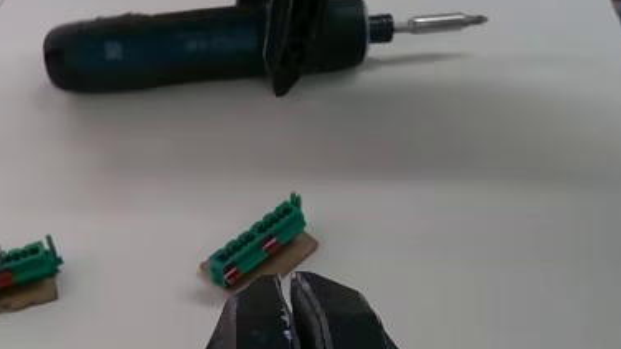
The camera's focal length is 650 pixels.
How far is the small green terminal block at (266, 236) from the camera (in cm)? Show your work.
Physical span ~ 4.6 cm
Edge pixels: (211, 279), (301, 211)
Span in pixels = sqrt((301 - 211)**2 + (279 - 211)**2) = 113 px
Distance = focal length * physical span / span in pixels = 650 * 4.6 / 113 = 26.5 cm
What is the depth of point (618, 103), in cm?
32.5
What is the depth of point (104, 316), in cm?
26.2
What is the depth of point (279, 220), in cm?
26.5
